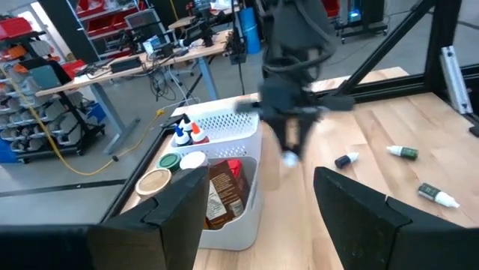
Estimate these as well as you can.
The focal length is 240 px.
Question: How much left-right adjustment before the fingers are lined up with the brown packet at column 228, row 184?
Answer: 1.2 inches left

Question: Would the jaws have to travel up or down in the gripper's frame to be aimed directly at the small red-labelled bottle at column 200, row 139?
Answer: down

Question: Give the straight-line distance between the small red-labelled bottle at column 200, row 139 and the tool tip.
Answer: 16.0 inches

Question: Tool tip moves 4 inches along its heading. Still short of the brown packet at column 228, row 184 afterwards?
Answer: yes

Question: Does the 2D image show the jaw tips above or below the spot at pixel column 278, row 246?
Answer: above

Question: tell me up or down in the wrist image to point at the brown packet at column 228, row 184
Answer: down

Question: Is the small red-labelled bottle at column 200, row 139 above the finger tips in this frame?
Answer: yes

